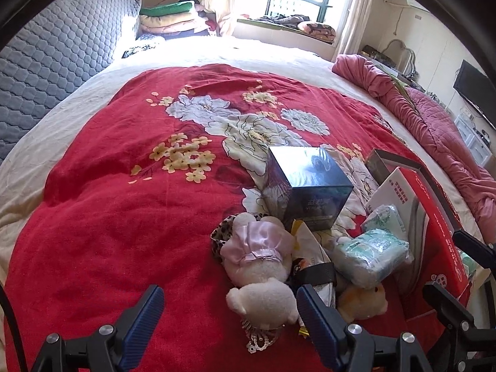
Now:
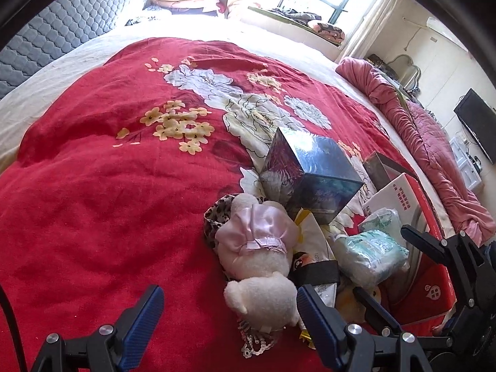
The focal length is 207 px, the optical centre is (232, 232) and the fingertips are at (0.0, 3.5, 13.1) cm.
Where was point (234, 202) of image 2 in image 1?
[234, 222]
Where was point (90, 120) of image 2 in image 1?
[105, 161]
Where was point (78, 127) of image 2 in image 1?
[95, 168]
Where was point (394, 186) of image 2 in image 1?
[390, 182]
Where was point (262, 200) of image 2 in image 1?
[260, 217]
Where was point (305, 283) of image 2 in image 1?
[305, 283]
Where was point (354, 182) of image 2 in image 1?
[347, 187]
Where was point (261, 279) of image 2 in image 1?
[257, 285]
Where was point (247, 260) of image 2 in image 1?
[246, 269]
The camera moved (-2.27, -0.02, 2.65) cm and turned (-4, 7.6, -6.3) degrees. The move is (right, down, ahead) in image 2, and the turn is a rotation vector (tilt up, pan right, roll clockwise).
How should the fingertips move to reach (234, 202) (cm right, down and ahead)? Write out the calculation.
In image 1: (234, 222)
Lens distortion: small
Corrected for the turn = (234, 222) rotated by (4, -7.6, 6.3) degrees = (208, 206)
Parallax in x = 208 - 234 = -26 px
Pixels from centre = 208 - 232 = -24 px
Depth = (focal length × move right - pixels from centre × move ahead) / parallax = (207 × (-2.27) - (-24) × 2.65) / (-26) = (-469.89 - (-63.6)) / (-26) = -406.29 / (-26) = 15.6 cm
Right of the camera = (x - centre x) × depth / focal length = (234 - 232) × 15.6 / 207 = 0.2 cm
Down from the camera = (y - centre y) × depth / focal length = (202 - 232) × 15.6 / 207 = -2.3 cm
Offset = (right, down, depth) - fingertips = (0.2, -2.3, 15.6) - (0.0, 3.5, 13.1) = (0.2, -5.8, 2.5) cm
Between the fingers? no
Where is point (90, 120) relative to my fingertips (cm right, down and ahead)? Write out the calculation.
In image 1: (105, 161)
Lens distortion: too large to triangulate
Estimated depth ≈ 17.9 cm
Right of the camera ≈ -17.2 cm
Down from the camera ≈ -13.6 cm
Offset = (right, down, depth) - fingertips = (-17.2, -13.6, 17.9) - (0.0, 3.5, 13.1) = (-17.2, -17.1, 4.8) cm
Between the fingers? no
